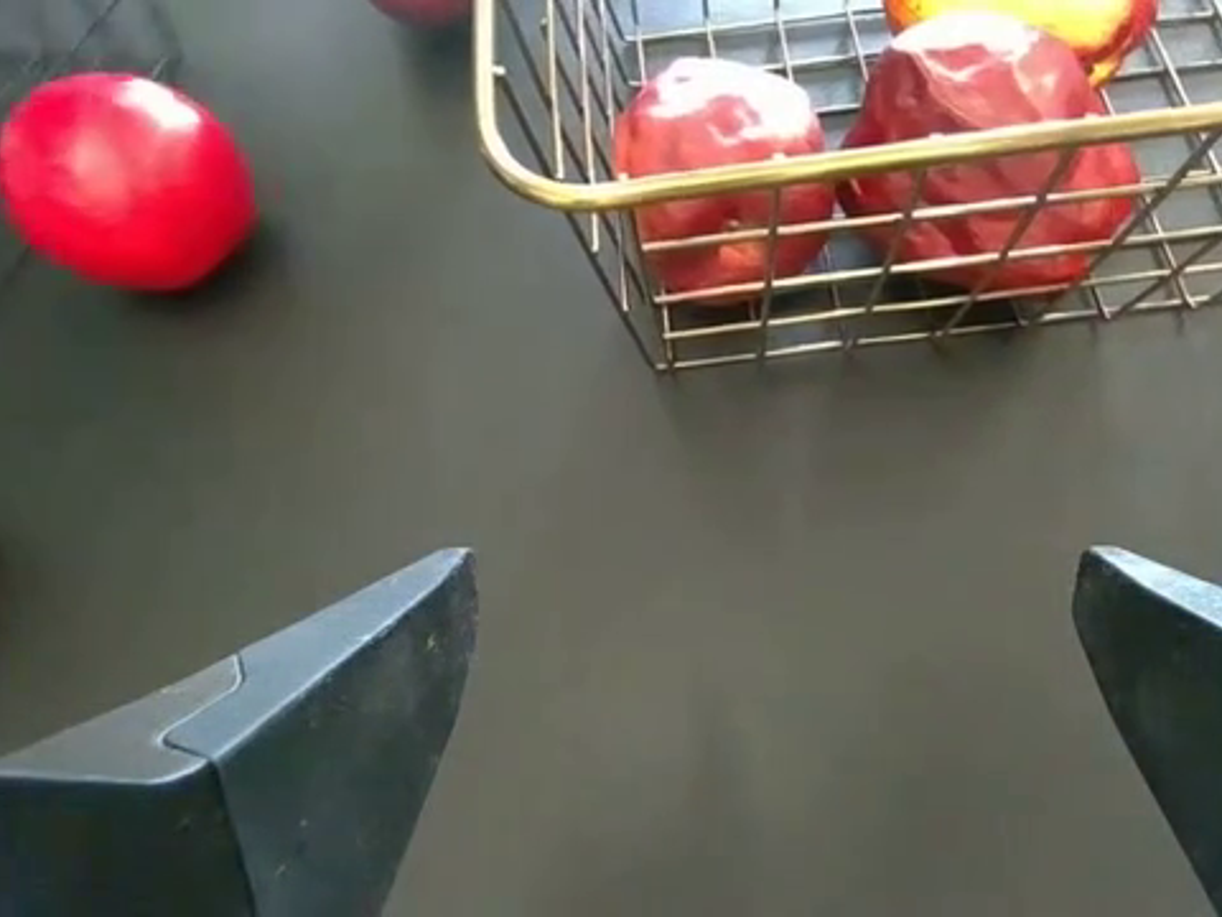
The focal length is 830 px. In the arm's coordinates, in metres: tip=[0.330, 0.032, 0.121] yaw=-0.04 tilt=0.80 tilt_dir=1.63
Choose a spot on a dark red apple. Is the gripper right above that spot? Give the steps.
Dark red apple: pixel (719, 113)
Where the gripper would land: (808, 731)
Offset right in the picture: about -0.018 m
Offset up in the picture: about 0.158 m
Picture right, in the arm's axes = (cos(yaw), sin(yaw)) = (cos(-0.04), sin(-0.04)) = (0.999, -0.040)
Picture up, in the arm's axes = (-sin(yaw), cos(yaw)) = (0.040, 0.999)
Move = offset right * picture right + offset up * picture up = -0.018 * (0.999, -0.040) + 0.158 * (0.040, 0.999) = (-0.012, 0.159) m
Goal = tip + move = (0.330, 0.032) + (-0.012, 0.159) = (0.318, 0.191) m
Length of the move = sqrt((-0.012)^2 + 0.159^2) = 0.159 m
Lined up (within 0.02 m)? 0.159 >= 0.02, so no
